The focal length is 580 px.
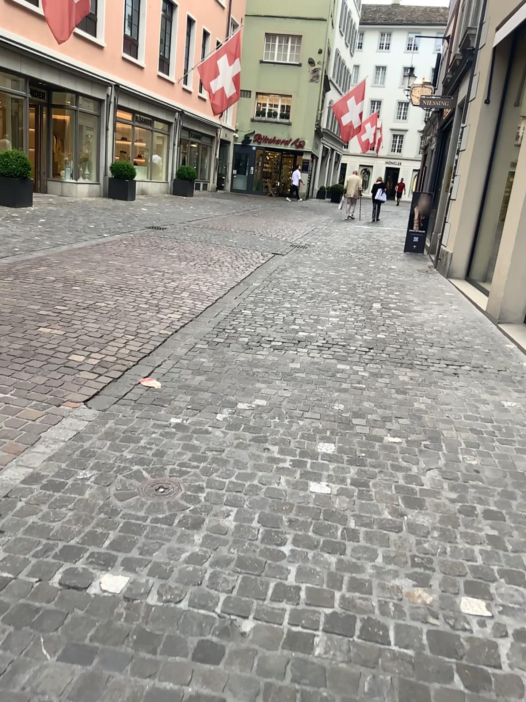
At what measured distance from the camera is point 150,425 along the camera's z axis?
10.2 ft

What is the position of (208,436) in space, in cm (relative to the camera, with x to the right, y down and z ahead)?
(-28, 48, 302)

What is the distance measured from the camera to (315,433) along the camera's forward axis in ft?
10.4

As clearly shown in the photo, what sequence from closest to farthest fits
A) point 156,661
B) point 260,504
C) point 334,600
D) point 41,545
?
point 156,661, point 334,600, point 41,545, point 260,504

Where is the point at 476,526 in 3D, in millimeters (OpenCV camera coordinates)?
(875, 746, 2375)

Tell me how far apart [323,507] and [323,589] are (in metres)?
0.51

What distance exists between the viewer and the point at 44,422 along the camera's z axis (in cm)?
301

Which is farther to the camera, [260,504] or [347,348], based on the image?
[347,348]

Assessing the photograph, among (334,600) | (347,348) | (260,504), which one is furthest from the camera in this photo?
(347,348)

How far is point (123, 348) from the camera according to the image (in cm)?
428

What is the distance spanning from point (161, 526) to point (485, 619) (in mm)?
1163

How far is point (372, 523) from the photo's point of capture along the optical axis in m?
2.34

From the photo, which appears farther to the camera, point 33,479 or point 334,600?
point 33,479

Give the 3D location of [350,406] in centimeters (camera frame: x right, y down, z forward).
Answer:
(55, 39, 360)

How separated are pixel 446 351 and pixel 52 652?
3.95 m

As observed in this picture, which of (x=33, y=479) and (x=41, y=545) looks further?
(x=33, y=479)

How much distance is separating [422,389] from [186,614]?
258 centimetres

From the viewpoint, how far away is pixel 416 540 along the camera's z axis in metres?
2.25

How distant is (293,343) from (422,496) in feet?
7.77

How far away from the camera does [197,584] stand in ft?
6.32

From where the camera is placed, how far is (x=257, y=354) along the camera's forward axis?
4.48 meters

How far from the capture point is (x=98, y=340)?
437cm

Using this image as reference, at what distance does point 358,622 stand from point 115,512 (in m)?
1.01
